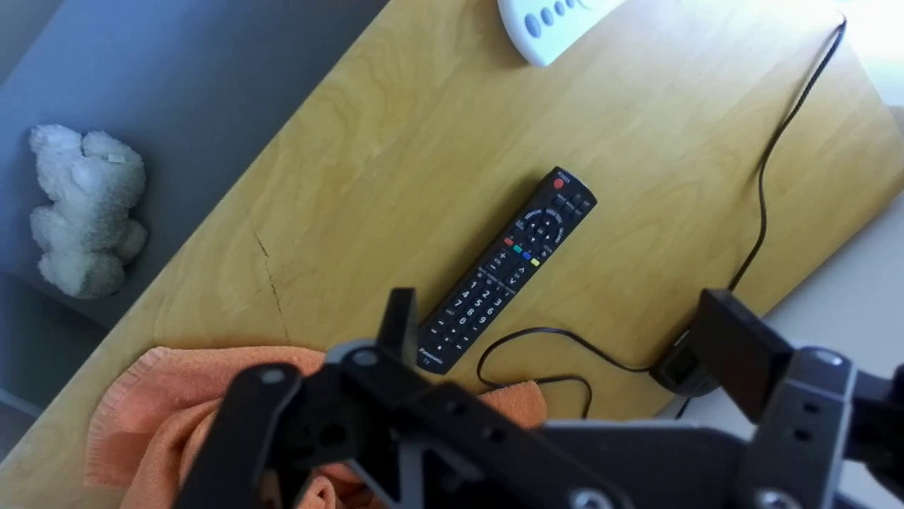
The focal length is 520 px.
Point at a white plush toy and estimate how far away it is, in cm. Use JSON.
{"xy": [89, 237], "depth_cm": 54.4}
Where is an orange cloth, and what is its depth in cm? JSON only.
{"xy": [152, 419], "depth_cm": 44.1}
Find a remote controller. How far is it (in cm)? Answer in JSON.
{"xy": [556, 207], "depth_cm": 42.5}
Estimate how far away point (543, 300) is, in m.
0.48
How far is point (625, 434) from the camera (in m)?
0.09
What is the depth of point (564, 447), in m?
0.09
